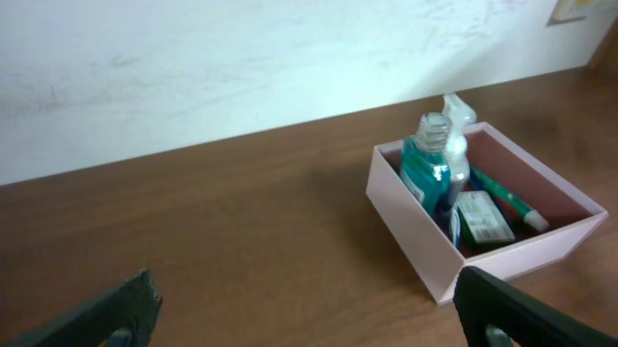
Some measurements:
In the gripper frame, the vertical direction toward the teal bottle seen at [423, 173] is down.
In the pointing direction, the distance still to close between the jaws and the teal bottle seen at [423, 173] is 0.25m.
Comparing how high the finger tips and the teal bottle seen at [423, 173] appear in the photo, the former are lower.
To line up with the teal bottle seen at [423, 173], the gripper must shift right.
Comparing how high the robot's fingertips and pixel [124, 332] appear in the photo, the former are higher.
